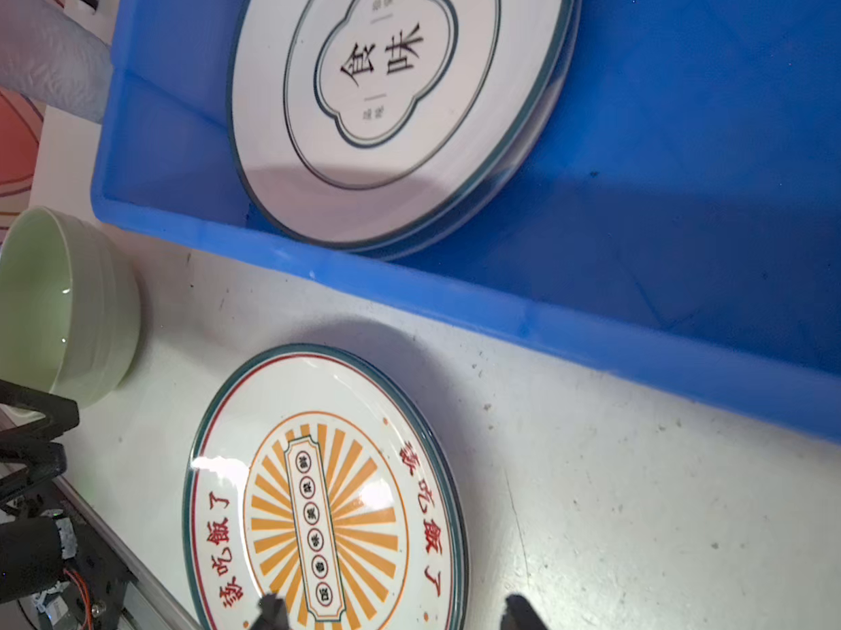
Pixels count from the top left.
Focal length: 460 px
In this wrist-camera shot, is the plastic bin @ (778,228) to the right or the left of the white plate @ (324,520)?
Right
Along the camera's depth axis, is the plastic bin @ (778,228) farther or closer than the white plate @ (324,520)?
Closer
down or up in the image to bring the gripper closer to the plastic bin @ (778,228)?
Up
